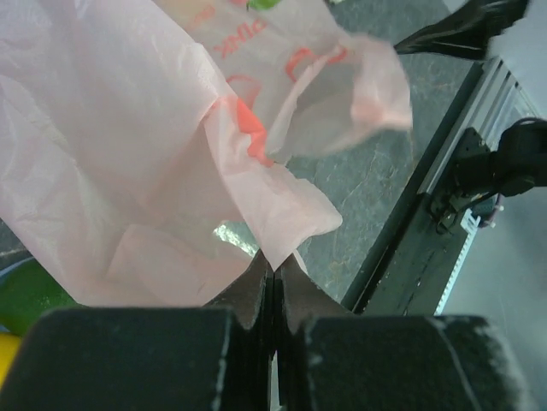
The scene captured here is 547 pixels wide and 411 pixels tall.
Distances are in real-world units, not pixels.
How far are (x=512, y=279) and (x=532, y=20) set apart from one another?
1.539 feet

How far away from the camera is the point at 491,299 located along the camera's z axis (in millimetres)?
570

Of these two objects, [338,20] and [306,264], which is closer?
[306,264]

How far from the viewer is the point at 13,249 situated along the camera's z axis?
284 millimetres

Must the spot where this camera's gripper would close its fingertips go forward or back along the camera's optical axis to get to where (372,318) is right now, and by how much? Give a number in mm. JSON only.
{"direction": "back", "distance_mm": 116}

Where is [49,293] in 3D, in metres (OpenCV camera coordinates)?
(-0.171, 0.064, 0.247)

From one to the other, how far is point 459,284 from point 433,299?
0.230 feet

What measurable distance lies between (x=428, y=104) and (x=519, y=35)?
0.27 metres

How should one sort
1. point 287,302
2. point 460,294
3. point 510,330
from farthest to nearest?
point 510,330 → point 460,294 → point 287,302

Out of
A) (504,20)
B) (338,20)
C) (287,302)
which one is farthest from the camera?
(338,20)

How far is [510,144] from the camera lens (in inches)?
18.18

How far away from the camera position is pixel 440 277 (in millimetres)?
514

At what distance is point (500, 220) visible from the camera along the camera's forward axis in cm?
61.2

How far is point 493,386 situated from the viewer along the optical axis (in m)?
0.03

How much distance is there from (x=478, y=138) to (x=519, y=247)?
225mm

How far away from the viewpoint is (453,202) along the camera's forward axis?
0.54 metres

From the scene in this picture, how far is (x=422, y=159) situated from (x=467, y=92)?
197 mm

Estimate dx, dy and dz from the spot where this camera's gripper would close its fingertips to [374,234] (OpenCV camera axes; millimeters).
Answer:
(136, 20, 320)

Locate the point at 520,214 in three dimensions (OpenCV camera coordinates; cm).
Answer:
(47.2, 1.5, 64.5)

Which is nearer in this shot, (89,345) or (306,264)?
(89,345)

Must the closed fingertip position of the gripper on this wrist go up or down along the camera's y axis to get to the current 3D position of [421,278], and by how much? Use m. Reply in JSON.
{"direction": "down", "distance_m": 0.089}

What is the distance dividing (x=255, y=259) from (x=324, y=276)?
318 mm

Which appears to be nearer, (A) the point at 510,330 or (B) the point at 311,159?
(B) the point at 311,159

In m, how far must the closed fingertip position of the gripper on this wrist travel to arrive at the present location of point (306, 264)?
0.27

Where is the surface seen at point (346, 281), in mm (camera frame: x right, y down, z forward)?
(89, 98, 438)

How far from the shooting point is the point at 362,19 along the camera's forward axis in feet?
1.67

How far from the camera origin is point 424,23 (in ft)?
1.90
